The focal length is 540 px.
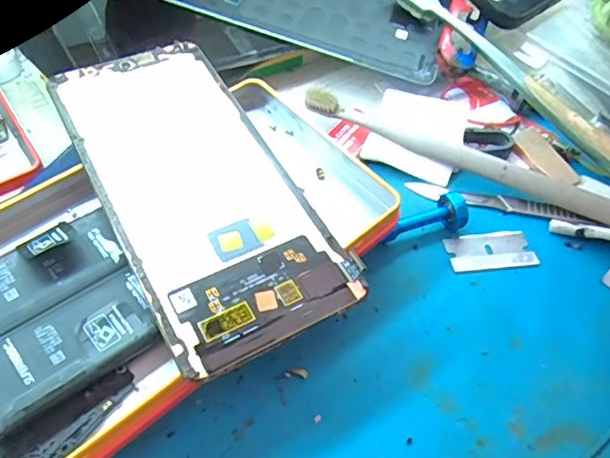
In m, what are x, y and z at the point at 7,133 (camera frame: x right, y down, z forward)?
(-0.144, -0.046, 0.259)

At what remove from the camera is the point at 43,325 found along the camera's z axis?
0.180 metres

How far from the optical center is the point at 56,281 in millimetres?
191

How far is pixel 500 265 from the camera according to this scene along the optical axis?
0.236 metres

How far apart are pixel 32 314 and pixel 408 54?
0.728ft

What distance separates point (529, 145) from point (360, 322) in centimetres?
13.8

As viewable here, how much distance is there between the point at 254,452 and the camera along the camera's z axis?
0.604 feet

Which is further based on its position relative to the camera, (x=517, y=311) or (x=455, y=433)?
(x=517, y=311)

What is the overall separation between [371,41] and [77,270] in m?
0.193

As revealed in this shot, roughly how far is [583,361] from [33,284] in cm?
20.9

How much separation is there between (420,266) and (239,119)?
0.102 m

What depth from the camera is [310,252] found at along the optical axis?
198mm

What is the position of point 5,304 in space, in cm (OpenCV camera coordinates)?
(-10.3, 2.6, 18.3)

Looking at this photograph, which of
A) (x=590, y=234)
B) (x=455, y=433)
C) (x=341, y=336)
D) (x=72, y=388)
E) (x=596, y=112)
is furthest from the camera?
(x=596, y=112)

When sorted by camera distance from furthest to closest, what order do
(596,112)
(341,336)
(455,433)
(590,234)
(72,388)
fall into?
(596,112)
(590,234)
(341,336)
(455,433)
(72,388)

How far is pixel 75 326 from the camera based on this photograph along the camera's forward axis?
0.180 meters

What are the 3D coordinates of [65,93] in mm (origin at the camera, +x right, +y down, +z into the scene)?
(-103, -58, 230)

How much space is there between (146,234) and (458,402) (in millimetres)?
129

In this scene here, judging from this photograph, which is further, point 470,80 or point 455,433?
point 470,80

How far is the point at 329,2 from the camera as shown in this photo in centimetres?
30.3

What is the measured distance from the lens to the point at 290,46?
283 mm

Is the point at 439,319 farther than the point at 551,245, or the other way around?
the point at 551,245

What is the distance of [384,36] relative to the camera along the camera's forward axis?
29.6 centimetres
